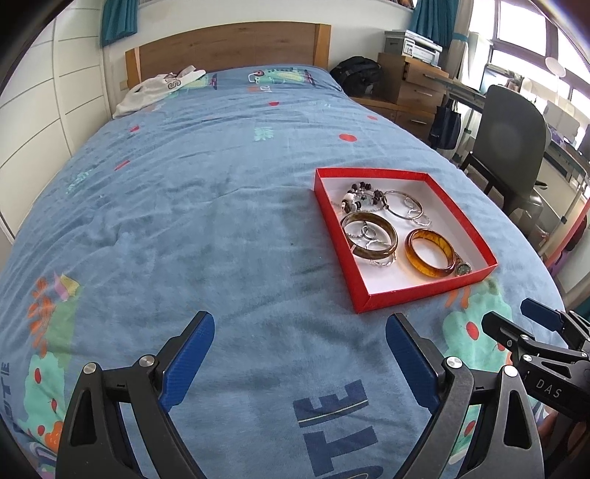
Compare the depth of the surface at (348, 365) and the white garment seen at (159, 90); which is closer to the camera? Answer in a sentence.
In the comparison between the surface at (348, 365) and the white garment seen at (159, 90), the closer to the camera is the surface at (348, 365).
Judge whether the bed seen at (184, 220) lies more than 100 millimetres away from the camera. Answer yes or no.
yes
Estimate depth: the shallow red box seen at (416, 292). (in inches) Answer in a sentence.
The distance from the camera to the shallow red box seen at (416, 292) is 7.7 inches.
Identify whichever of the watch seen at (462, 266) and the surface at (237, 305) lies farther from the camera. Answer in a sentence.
Checking the watch seen at (462, 266) against the surface at (237, 305), the farther from the camera turns out to be the watch seen at (462, 266).
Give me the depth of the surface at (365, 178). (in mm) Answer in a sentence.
The camera sees the surface at (365, 178) at a depth of 330 millimetres.
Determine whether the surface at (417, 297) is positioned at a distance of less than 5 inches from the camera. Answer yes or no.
no
